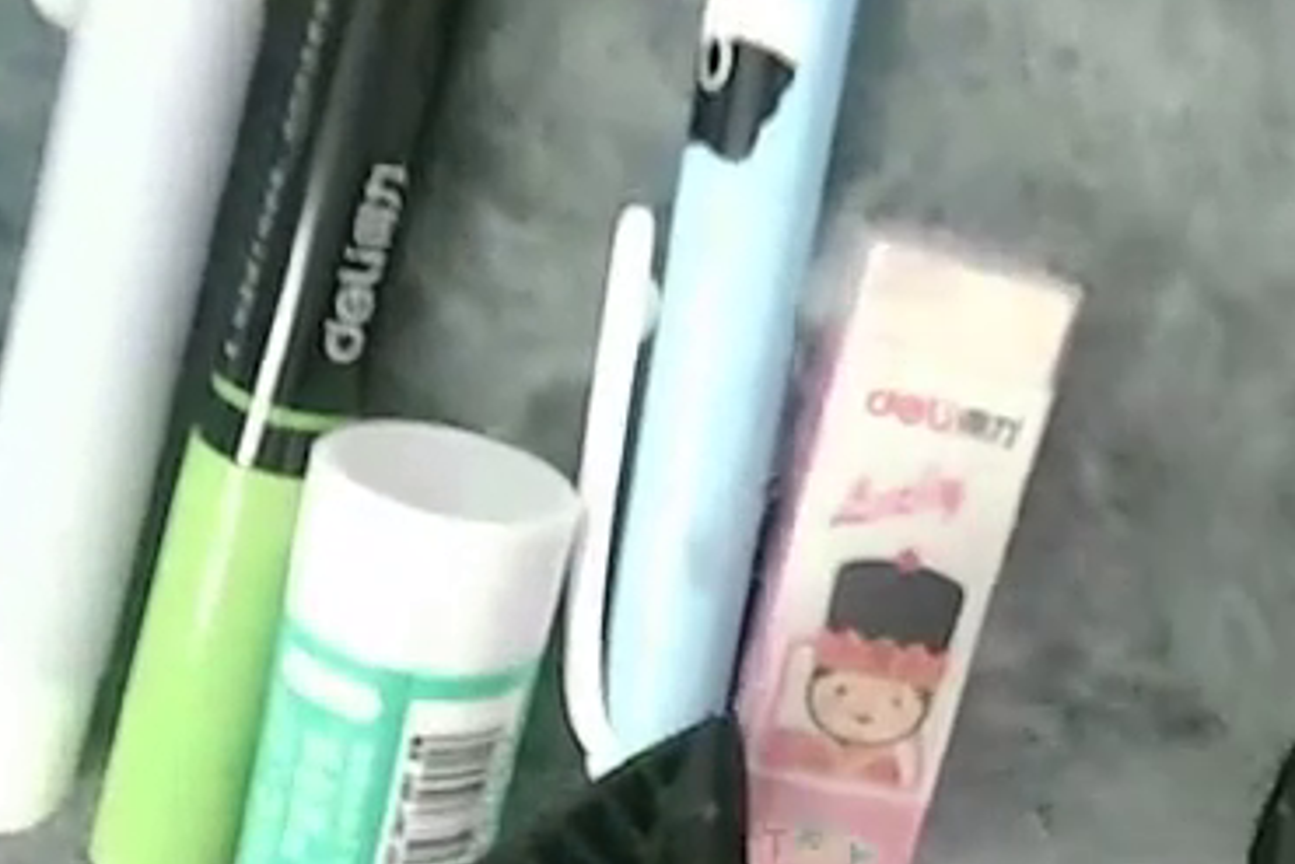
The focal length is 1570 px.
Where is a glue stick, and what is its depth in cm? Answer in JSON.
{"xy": [379, 704], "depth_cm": 11.3}
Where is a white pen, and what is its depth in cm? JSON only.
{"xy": [134, 253], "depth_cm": 11.7}
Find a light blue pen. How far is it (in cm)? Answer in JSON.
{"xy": [764, 148], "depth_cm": 11.3}
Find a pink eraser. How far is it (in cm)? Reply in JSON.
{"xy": [904, 582], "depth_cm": 11.5}
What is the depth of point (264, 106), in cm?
11.5
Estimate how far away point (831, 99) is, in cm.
11.4
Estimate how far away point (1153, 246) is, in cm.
12.3
